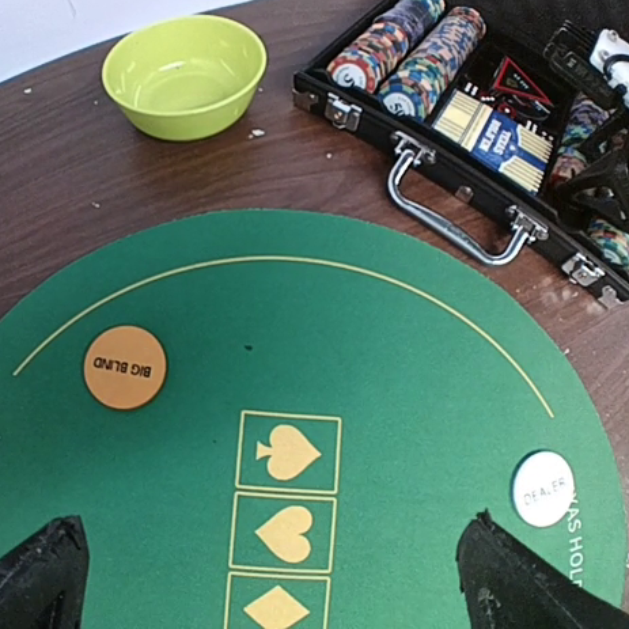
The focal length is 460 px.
how much further does the gripper need to advance to be level with the orange big blind disc at pixel (124, 367)
A. 15.2 centimetres B. 23.7 centimetres C. 9.8 centimetres D. 36.8 centimetres
A.

From where the fingers are now, what move reaches the lime-green bowl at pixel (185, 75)? Give all three directions.
A. right: 7.1 centimetres / up: 12.3 centimetres / forward: 30.4 centimetres B. left: 7.1 centimetres / up: 12.3 centimetres / forward: 30.4 centimetres C. right: 7.1 centimetres / down: 12.3 centimetres / forward: 30.4 centimetres D. left: 7.1 centimetres / down: 12.3 centimetres / forward: 30.4 centimetres
B.

The white dealer disc at pixel (542, 488) — how far ahead of the fingertips along the approach axis?
A. 23.0 centimetres B. 10.9 centimetres C. 48.8 centimetres D. 103.5 centimetres
B.

